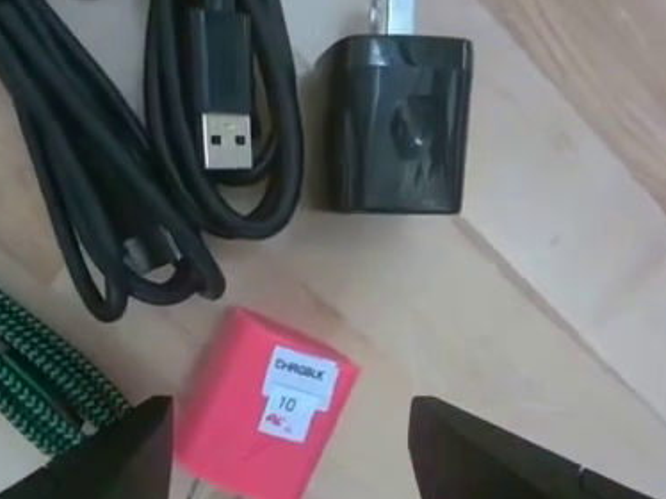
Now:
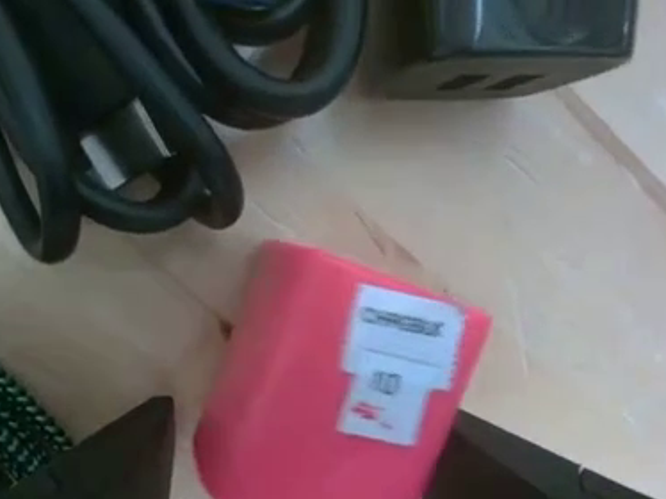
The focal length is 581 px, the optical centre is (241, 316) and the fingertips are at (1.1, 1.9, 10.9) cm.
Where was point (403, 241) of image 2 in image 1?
[332, 303]
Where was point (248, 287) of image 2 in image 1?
[224, 331]
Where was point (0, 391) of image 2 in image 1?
[81, 367]
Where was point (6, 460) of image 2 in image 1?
[84, 411]
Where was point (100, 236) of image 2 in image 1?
[139, 306]
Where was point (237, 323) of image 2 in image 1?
[208, 357]
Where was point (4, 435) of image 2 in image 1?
[84, 396]
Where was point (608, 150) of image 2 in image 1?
[476, 247]
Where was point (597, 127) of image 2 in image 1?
[470, 232]
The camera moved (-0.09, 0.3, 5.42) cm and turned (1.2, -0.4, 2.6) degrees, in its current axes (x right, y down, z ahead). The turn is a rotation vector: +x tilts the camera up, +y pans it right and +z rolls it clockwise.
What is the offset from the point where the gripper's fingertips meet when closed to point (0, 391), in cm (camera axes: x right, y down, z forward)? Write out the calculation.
In image 1: (81, 367)
Lens distortion: small
Without the rotation = (81, 367) rotated by (-1.2, 0.4, -2.6) degrees = (88, 386)
Parallax in x = 88 - 0 = 88 px
Pixels from centre = 88 - 241 = -153 px
Depth = (focal length × move right - pixels from centre × move ahead) / parallax = (581 × (-0.09) - (-153) × 5.42) / 88 = (-52.29 - (-829.26)) / 88 = 776.97 / 88 = 8.8 cm
Right of the camera = (x - centre x) × depth / focal length = (0 - 241) × 8.8 / 581 = -3.7 cm
Down from the camera = (y - centre y) × depth / focal length = (391 - 316) × 8.8 / 581 = 1.1 cm
Offset = (right, down, depth) - fingertips = (-3.7, 1.1, 8.8) - (1.1, 1.9, 10.9) = (-4.8, -0.8, -2.1) cm
If I closed now, would that point be between the fingertips? maybe
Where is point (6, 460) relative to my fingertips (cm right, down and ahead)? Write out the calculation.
In image 1: (84, 411)
Lens distortion: small
Without the rotation = (84, 411) rotated by (-1.2, 0.4, -2.6) degrees = (93, 430)
Parallax in x = 93 - 6 = 87 px
Pixels from centre = 93 - 241 = -148 px
Depth = (focal length × move right - pixels from centre × move ahead) / parallax = (581 × (-0.09) - (-148) × 5.42) / 87 = (-52.29 - (-802.16)) / 87 = 749.87 / 87 = 8.6 cm
Right of the camera = (x - centre x) × depth / focal length = (6 - 241) × 8.6 / 581 = -3.5 cm
Down from the camera = (y - centre y) × depth / focal length = (460 - 316) × 8.6 / 581 = 2.1 cm
Offset = (right, down, depth) - fingertips = (-3.5, 2.1, 8.6) - (1.1, 1.9, 10.9) = (-4.6, 0.2, -2.3) cm
If I closed now, would that point be between the fingertips? maybe
